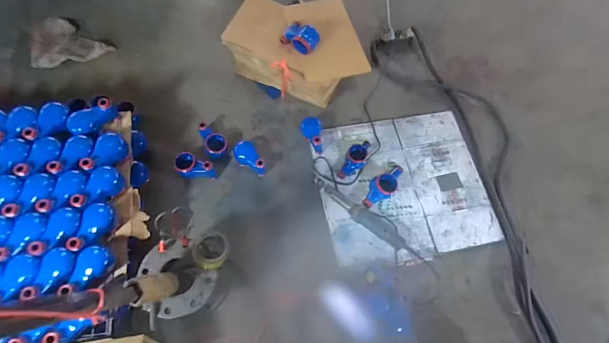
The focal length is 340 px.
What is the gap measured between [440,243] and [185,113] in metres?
1.070

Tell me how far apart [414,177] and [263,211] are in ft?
1.959

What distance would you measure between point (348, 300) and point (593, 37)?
73.45 inches

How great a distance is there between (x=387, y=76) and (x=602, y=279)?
3.578ft

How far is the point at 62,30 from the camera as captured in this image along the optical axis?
4.312 feet

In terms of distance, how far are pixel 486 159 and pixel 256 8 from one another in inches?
42.43

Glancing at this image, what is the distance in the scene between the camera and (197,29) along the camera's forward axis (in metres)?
1.523

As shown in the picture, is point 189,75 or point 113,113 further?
point 189,75

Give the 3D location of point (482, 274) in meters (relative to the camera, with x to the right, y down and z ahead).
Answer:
(0.620, 0.359, 1.185)

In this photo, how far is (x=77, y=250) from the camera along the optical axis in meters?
0.893

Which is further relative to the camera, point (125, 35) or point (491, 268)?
point (125, 35)

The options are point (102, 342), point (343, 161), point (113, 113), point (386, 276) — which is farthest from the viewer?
point (343, 161)

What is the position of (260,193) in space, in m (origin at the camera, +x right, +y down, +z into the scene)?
(-0.167, 0.082, 1.289)

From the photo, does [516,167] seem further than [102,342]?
Yes

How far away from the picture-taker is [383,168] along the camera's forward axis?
1.327m

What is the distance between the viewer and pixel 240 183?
129.2cm

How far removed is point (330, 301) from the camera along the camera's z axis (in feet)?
3.853

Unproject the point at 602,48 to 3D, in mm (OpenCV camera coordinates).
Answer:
(1529, -631, 1744)

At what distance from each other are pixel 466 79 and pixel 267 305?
1300 millimetres

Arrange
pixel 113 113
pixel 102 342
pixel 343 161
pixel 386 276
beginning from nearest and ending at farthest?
pixel 102 342
pixel 113 113
pixel 386 276
pixel 343 161

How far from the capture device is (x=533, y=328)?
3.754 ft

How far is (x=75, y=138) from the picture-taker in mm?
1007

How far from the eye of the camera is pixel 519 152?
1364 millimetres
